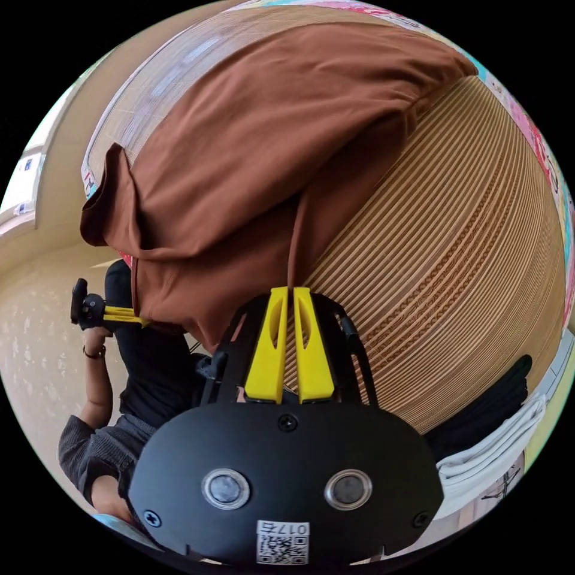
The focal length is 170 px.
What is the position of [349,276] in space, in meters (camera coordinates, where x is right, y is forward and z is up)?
(0.070, 0.171, 0.019)

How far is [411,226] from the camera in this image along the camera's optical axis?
5.47 inches

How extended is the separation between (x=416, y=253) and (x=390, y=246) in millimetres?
35

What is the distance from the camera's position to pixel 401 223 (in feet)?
0.46

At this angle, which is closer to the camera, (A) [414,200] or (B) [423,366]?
(A) [414,200]

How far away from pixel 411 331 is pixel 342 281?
11.5 cm

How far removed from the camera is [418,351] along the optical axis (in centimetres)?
17.3

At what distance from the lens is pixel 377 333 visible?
0.18 m

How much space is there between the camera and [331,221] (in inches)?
5.90

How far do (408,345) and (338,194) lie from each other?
201 mm

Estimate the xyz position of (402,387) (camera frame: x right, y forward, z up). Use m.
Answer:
(0.183, 0.195, -0.145)

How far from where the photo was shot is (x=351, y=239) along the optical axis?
0.522 feet

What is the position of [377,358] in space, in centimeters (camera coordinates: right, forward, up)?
(12.3, 19.2, -8.6)

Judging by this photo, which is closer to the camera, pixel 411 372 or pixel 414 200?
pixel 414 200

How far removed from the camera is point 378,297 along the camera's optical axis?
0.560ft

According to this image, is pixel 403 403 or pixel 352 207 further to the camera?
pixel 403 403

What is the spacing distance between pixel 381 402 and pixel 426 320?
15.4cm

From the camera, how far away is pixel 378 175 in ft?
0.41

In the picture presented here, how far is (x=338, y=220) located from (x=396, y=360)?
0.20 m

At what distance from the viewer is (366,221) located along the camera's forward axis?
0.489 feet

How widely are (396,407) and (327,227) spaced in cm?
30.7
